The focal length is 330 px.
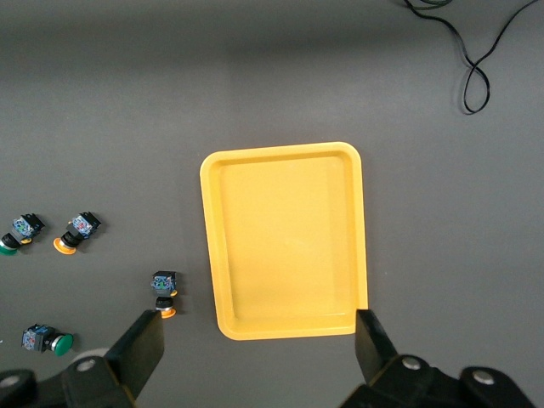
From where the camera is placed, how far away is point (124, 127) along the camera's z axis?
0.573 m

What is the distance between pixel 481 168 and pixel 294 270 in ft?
1.196

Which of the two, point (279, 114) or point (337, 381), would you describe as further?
point (337, 381)

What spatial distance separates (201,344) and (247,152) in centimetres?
37.6

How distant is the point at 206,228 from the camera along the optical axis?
0.562 meters

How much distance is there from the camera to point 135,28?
0.549 metres

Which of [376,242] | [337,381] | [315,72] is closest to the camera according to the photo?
[315,72]

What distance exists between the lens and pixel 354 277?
58.0cm

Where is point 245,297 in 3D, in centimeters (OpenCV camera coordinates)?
(-5.3, 16.8, 60.3)

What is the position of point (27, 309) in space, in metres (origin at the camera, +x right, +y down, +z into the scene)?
(-0.480, 0.204, 0.634)

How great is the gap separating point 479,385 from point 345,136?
49.8 centimetres

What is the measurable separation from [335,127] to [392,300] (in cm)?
32.5

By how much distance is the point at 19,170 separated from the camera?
1.951 feet

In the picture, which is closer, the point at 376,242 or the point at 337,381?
the point at 376,242

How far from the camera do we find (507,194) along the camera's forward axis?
1.826 feet

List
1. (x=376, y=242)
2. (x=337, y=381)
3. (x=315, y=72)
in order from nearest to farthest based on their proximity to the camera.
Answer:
(x=315, y=72), (x=376, y=242), (x=337, y=381)

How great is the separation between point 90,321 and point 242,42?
1.931 ft

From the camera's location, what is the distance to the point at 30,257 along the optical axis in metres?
0.618

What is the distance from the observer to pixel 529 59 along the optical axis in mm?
525

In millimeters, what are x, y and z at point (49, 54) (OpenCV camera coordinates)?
(-388, -260, 563)

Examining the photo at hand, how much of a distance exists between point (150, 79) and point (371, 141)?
0.391 metres

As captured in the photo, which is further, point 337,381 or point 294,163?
point 337,381

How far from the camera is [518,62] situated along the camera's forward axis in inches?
20.73
